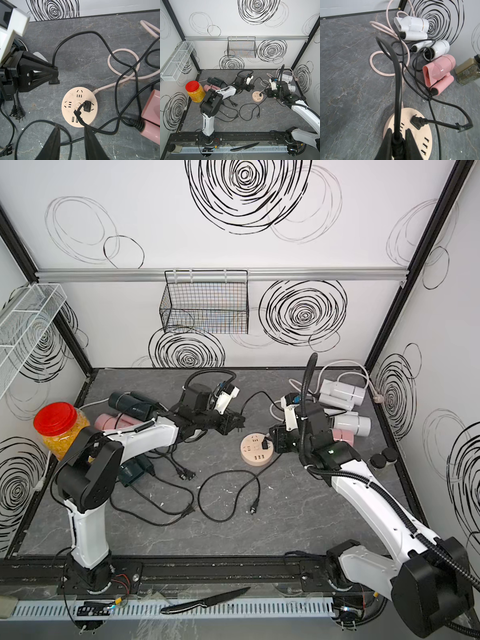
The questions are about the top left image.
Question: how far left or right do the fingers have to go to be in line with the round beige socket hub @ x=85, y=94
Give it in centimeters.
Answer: 4 to the right

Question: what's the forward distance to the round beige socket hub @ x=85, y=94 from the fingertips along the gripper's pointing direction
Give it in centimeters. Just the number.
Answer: 16

